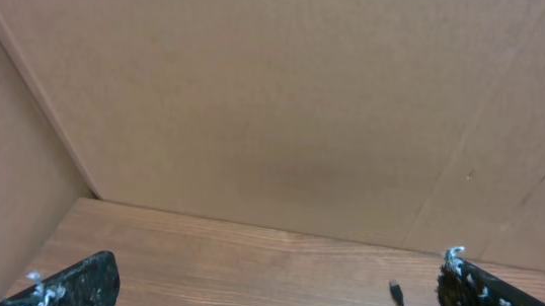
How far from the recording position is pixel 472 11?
1.128ft

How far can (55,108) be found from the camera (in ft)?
1.972

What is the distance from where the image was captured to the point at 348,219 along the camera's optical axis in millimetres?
632

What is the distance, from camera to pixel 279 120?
1.651ft

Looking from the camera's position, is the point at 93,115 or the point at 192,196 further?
the point at 192,196

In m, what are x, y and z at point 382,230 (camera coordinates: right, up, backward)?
(0.214, -0.151, -0.633)

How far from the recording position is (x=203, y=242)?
2.257ft

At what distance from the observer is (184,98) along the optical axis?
0.516 metres

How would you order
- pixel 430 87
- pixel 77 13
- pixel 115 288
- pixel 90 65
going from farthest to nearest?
pixel 90 65, pixel 77 13, pixel 430 87, pixel 115 288

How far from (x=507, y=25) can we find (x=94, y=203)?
829 mm

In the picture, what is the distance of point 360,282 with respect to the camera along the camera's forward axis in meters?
0.617

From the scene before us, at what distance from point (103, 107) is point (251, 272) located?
15.82 inches

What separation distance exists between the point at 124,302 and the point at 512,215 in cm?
69.8

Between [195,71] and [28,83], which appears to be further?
[28,83]

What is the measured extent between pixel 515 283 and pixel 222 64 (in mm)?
661

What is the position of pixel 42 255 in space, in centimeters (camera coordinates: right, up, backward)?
(-46.8, -20.9, -67.7)

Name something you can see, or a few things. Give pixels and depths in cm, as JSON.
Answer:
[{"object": "plain cardboard wall", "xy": [282, 103], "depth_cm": 48.1}]

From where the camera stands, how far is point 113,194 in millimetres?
752
